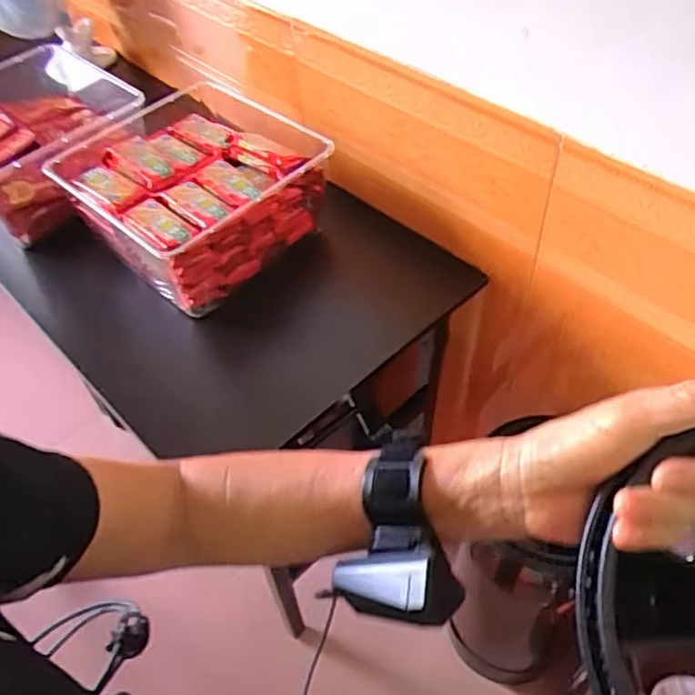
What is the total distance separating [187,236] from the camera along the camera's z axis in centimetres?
78.9

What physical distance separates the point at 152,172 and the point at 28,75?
41.1 cm

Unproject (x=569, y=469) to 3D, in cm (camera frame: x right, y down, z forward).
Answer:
(10.5, 5.8, 31.2)

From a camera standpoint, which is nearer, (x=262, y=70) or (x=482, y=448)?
(x=482, y=448)

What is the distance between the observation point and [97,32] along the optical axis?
4.111ft

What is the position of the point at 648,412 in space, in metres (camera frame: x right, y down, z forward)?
(0.136, 0.029, 0.297)

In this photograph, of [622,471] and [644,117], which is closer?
[622,471]

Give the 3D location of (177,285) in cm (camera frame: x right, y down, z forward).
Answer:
(-21.8, -8.0, 84.4)

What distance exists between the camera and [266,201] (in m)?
0.851

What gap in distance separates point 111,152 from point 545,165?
572mm

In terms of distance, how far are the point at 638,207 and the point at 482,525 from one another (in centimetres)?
47.9

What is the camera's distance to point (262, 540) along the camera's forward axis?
0.388m

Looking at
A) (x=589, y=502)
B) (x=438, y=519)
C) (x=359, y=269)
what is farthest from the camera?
(x=359, y=269)

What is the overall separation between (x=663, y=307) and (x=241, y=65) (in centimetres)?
74.0

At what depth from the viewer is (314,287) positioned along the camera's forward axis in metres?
0.943

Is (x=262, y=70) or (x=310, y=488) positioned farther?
(x=262, y=70)

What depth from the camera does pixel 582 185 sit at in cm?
72.1

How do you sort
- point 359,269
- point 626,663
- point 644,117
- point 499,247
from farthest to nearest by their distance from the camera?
point 359,269, point 499,247, point 644,117, point 626,663

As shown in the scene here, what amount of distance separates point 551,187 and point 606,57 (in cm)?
14.5

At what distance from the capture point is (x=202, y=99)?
1.013m

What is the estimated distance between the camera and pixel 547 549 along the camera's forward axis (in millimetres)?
812

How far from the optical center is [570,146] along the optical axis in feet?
2.299

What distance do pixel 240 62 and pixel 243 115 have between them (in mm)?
142
